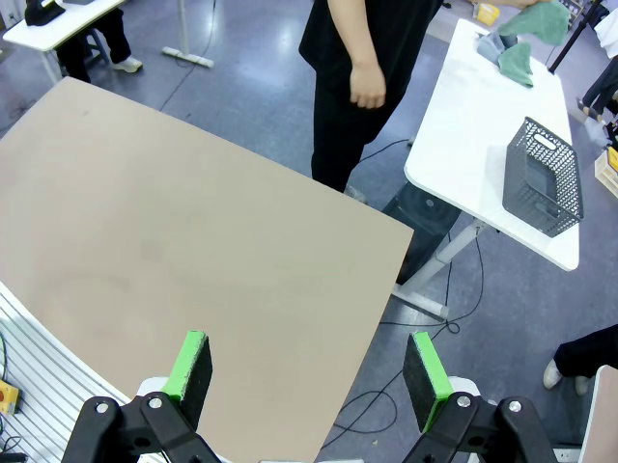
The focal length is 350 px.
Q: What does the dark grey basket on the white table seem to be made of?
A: It seems to be made of plastic.
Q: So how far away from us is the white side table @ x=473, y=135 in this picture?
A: 0.96 meters.
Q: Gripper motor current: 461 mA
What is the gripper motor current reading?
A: The gripper motor current is 461 mA.
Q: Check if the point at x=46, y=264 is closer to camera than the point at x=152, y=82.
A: Yes.
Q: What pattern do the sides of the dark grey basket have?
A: Its sides have a grid-like pattern of small holes.
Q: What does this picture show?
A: A robot gripper with two green-edged fingers is above an empty beige tabletop, with a person in black standing nearby and a white table holding a dark basket and some cloths.
